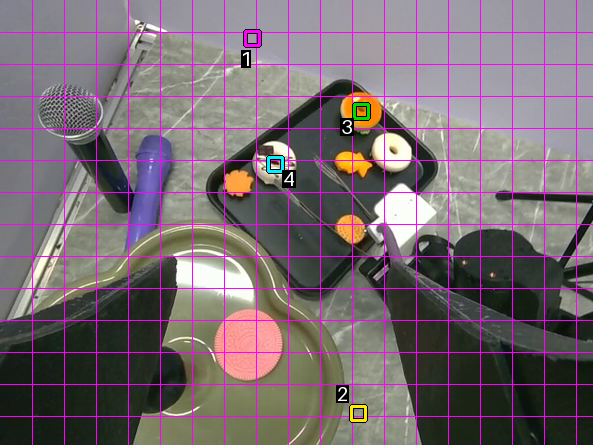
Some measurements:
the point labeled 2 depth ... 48.2 cm.
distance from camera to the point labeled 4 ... 55.2 cm.
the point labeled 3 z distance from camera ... 62.1 cm.
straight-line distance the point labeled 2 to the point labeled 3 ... 46.8 cm.
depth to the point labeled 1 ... 62.0 cm.
